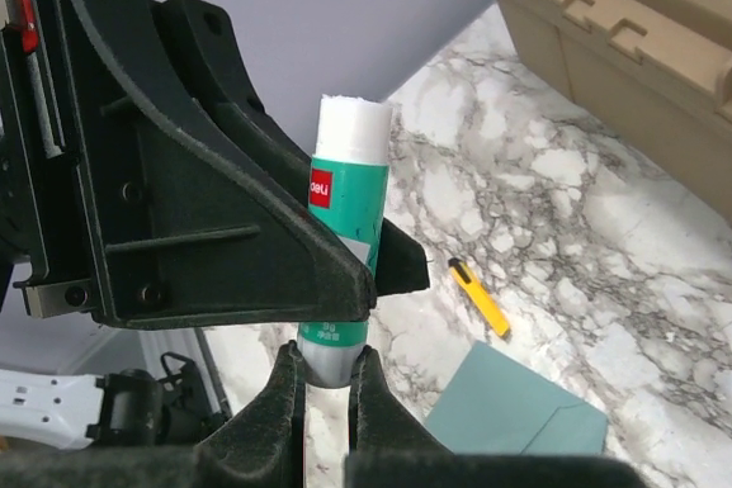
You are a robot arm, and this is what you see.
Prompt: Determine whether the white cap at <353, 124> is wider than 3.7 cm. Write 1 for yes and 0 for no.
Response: 0

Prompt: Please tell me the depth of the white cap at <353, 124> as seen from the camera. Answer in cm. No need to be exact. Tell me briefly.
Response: The camera is 11 cm from the white cap at <353, 124>.

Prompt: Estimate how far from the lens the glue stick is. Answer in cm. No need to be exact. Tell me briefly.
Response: Approximately 12 cm.

